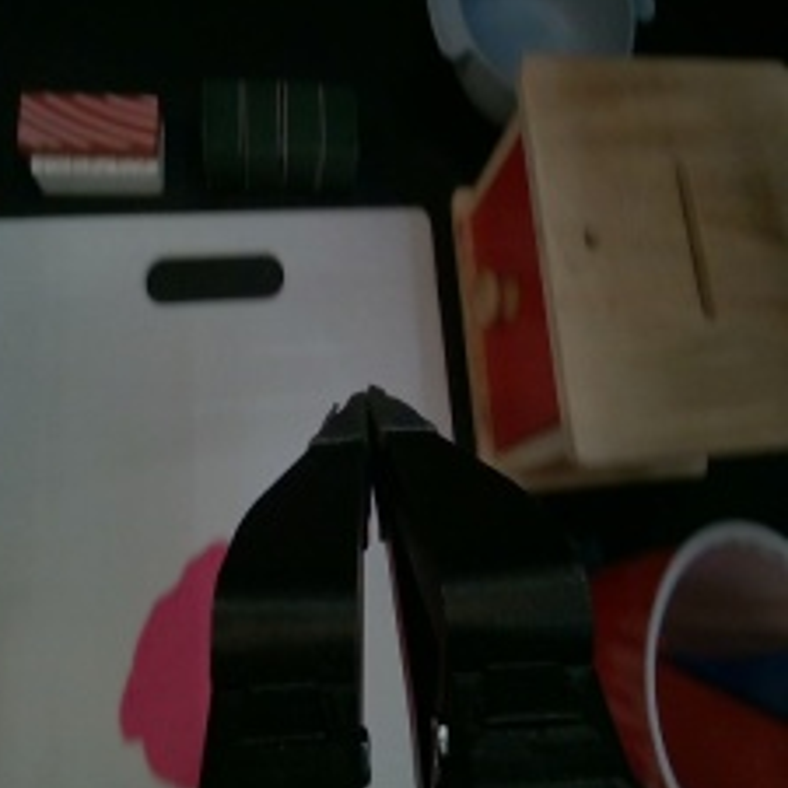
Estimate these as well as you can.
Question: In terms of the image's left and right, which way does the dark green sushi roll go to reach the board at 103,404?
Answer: left

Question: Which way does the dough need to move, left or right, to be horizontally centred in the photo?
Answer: right

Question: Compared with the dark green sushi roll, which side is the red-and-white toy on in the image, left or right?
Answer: left

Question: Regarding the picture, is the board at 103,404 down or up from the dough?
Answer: up

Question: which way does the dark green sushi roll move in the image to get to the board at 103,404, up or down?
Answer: down

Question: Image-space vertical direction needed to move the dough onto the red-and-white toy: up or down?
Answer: up

